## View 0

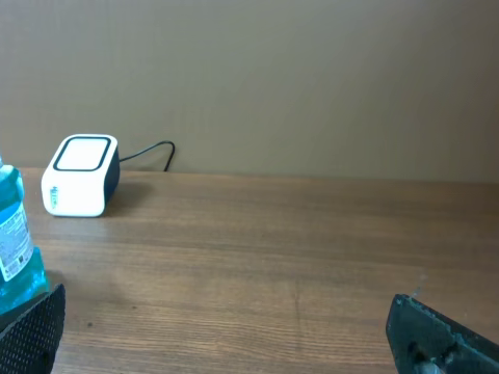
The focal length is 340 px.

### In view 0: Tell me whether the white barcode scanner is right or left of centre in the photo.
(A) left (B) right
(A)

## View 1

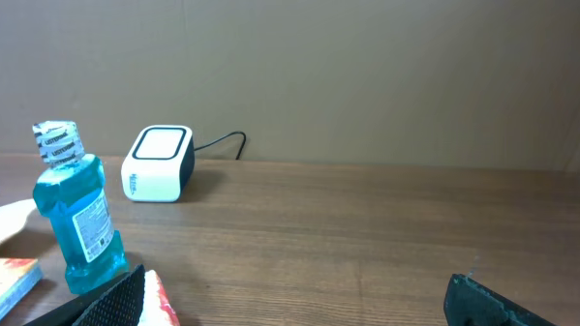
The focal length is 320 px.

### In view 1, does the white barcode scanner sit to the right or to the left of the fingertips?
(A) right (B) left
(B)

